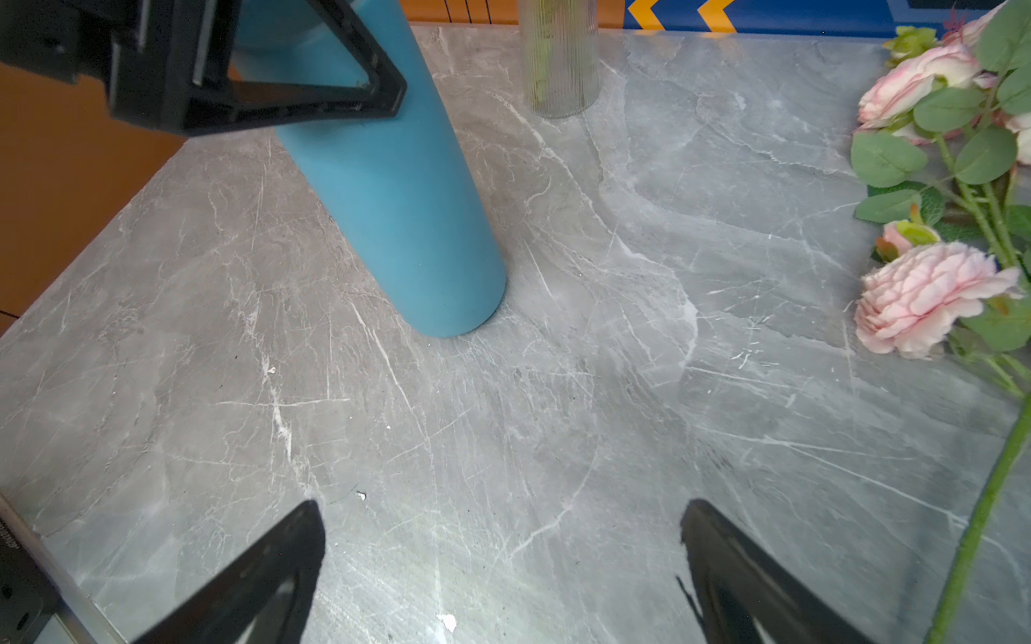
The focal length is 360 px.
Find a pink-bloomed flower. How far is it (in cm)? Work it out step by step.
Position in the image: (904, 86)
Edges: (904, 61), (921, 97)
Size in pixels = sqrt((921 - 904)**2 + (97 - 61)**2) = 40 px
Actual size ~ 3.0 cm
Distance from the camera = focal length * actual size / size in pixels = 360 * 3.0 / 40 = 27.0 cm
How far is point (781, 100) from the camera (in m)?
0.354
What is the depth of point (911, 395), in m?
0.230
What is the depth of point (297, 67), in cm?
13.5
